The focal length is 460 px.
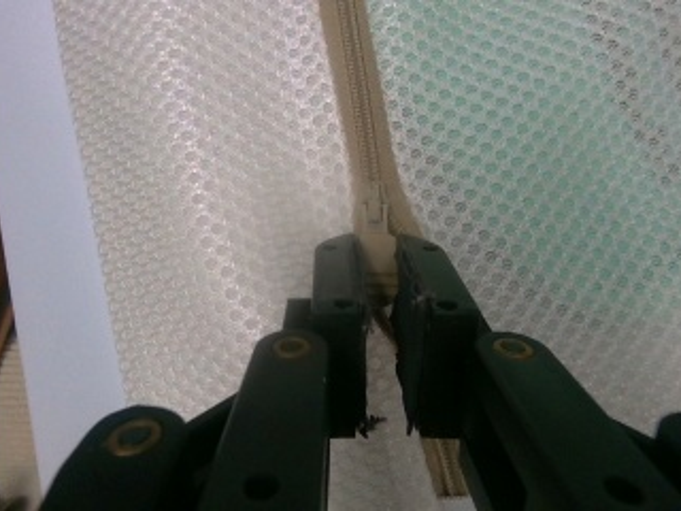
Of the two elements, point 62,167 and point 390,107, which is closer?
point 390,107

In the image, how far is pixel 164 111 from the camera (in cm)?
13.1

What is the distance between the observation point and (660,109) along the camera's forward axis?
5.21 inches

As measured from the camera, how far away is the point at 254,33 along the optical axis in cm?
13.2

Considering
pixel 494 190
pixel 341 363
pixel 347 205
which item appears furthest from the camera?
pixel 494 190

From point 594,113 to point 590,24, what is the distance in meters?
0.026

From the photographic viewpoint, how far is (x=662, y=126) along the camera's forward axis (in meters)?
0.132

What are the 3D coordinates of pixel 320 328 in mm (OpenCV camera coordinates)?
(-3, 12, 77)

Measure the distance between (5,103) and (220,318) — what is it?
0.093 m

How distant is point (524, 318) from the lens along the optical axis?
0.422 feet

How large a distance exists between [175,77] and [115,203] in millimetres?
40

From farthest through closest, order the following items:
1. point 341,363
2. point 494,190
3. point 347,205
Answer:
1. point 494,190
2. point 347,205
3. point 341,363

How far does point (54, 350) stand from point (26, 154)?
59mm

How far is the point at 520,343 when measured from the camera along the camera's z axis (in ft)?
0.236

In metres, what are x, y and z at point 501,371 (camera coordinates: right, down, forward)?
(0.023, 0.016, 0.065)

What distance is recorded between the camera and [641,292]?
12.9 centimetres

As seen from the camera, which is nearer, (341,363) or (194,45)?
(341,363)

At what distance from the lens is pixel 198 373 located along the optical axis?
0.400 ft

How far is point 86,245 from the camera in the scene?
5.23 inches

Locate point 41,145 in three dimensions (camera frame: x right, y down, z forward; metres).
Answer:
(-0.089, -0.033, 0.135)

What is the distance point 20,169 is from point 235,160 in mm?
66

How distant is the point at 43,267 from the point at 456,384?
0.121 meters

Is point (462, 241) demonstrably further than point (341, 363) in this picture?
Yes
